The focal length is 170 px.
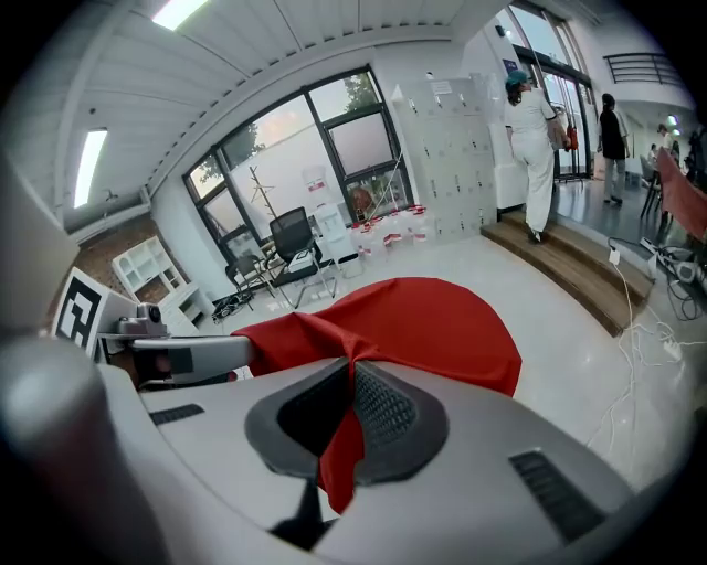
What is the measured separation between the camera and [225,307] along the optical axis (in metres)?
2.263

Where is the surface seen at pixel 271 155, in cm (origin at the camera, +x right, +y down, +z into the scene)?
(-120.5, -179.4, 191.2)

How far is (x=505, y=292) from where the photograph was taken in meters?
0.999

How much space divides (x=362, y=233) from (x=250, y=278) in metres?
1.713

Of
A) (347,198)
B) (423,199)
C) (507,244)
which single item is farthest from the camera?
(347,198)

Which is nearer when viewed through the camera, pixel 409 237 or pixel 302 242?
pixel 302 242

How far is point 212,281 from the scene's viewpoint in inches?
103.20

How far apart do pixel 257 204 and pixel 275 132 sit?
43.60 inches

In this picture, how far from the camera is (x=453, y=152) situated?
4.280ft

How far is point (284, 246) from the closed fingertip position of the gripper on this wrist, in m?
1.833

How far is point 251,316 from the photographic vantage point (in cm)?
197.8

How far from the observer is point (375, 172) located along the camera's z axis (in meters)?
2.052

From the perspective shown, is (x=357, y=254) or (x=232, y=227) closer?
(x=357, y=254)

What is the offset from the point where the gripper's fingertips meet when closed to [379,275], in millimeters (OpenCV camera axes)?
(269, -100, 1670)

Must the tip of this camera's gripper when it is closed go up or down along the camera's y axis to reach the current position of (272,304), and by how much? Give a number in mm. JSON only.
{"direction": "down", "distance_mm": 270}

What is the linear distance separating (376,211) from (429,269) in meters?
1.292

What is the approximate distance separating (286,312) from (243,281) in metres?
1.011

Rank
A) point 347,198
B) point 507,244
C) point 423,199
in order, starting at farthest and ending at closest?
point 347,198, point 423,199, point 507,244

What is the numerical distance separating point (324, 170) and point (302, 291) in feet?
4.850

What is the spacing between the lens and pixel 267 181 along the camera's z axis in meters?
2.108

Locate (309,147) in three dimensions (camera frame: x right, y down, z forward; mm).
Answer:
(-617, -1806, 1876)

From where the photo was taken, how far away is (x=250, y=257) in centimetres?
223.5

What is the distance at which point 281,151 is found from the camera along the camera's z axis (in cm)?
189.5

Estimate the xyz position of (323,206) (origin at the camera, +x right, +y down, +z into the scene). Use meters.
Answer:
(-0.364, -0.829, 1.787)

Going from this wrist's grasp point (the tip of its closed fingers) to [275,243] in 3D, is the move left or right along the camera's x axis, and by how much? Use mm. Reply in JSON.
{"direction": "left", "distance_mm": 877}

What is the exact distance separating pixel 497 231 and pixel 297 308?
7.906ft

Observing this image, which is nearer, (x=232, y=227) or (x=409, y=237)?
(x=409, y=237)
